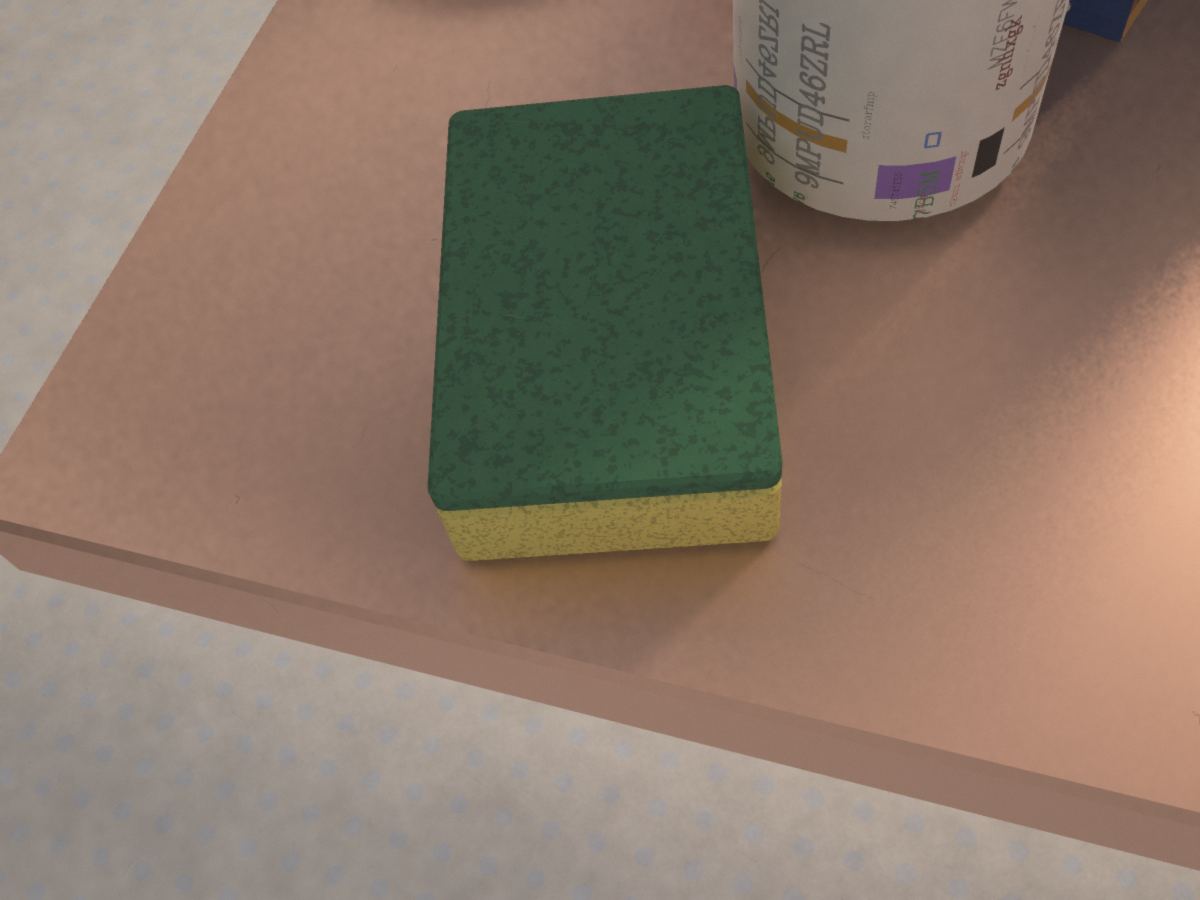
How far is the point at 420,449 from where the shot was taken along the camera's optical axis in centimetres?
26.4

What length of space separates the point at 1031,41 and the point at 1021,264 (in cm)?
5.2

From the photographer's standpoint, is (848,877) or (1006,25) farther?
(848,877)

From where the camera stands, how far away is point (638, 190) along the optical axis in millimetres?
258

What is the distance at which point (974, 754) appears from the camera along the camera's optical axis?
0.716 ft

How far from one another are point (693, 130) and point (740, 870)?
0.90m

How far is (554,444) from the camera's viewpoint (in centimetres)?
22.7

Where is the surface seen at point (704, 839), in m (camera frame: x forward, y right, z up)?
(1.064, 0.093, -0.345)

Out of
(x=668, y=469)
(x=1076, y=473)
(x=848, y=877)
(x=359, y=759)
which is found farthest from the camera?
(x=359, y=759)

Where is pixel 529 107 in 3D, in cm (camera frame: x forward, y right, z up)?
(27.4, -1.6, 7.8)

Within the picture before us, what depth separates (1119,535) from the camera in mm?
237

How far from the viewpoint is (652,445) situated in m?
0.23

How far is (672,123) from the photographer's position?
26.7 centimetres

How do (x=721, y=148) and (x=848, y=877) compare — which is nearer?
(x=721, y=148)

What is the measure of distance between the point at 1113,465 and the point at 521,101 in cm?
17.3

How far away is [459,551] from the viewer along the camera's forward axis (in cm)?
24.4

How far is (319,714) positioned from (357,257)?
0.94m

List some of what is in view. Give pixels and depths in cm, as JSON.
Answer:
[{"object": "sponge", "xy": [602, 331], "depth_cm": 24.0}]
